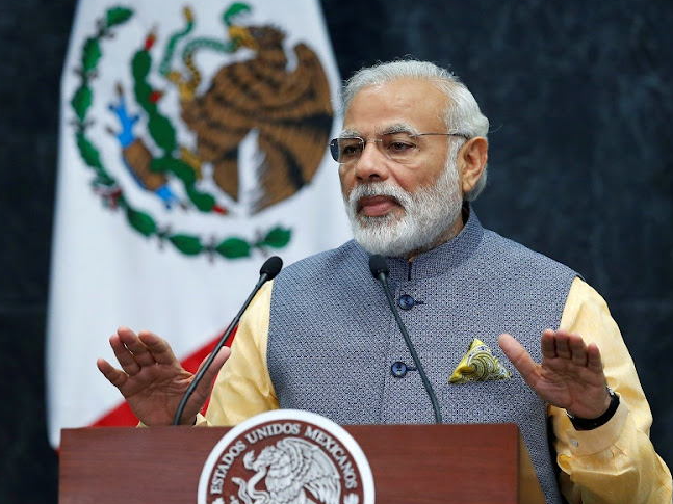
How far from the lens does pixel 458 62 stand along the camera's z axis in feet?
24.2

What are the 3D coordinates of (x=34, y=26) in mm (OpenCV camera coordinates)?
(-1033, -773, 7663)

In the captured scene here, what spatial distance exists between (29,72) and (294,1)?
931 mm

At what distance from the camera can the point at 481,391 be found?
4978 mm

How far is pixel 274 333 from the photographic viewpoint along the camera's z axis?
5.42 metres

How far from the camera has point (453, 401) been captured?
16.3 ft

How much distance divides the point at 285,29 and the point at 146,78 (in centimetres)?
50

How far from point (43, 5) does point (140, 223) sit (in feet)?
2.86

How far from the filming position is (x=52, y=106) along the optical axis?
753 centimetres

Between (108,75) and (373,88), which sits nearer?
(373,88)

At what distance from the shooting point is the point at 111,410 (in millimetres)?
7298

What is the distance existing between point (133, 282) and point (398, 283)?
207cm

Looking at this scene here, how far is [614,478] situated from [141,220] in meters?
3.33

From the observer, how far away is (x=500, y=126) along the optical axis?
727cm

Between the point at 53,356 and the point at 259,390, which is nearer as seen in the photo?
the point at 259,390

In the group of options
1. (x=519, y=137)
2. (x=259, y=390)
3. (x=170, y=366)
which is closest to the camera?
(x=170, y=366)

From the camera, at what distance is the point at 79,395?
23.9 ft

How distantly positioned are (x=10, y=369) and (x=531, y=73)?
1.96 m

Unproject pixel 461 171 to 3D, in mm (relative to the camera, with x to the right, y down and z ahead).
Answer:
(318, -204, 5700)

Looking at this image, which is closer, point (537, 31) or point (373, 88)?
point (373, 88)

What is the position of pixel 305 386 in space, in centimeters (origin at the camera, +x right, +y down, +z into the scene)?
(-7, 31, 519)

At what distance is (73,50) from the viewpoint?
7570 mm

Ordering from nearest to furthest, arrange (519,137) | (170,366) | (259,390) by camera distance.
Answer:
1. (170,366)
2. (259,390)
3. (519,137)
